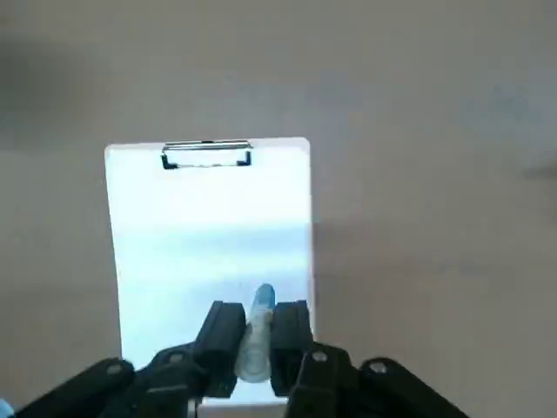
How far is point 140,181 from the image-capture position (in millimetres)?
365

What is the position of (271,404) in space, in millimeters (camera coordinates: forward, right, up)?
(405, -12, -232)

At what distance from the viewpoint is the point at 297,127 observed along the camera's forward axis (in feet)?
1.218

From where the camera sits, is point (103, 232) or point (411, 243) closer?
point (103, 232)

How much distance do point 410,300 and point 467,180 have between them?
0.157 metres

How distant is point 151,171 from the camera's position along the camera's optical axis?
1.194ft

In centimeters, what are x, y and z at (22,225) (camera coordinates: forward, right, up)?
(36.4, -28.3, -1.4)

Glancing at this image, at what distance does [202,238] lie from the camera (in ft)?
1.230

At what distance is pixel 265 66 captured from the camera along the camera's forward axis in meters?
0.362

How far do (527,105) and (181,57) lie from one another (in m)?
0.394

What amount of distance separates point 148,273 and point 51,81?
0.228m

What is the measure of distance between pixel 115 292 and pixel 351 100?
341 millimetres

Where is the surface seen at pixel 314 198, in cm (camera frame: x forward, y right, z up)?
(38.1, 3.8, 1.5)

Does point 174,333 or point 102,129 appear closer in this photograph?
point 102,129

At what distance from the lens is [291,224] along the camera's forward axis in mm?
379

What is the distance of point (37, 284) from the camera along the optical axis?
37.2 centimetres

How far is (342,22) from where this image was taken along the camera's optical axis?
0.362 meters

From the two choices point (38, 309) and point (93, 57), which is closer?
point (93, 57)

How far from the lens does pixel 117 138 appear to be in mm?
360

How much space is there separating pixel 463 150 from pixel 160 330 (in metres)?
0.407

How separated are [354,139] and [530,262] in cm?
26.5
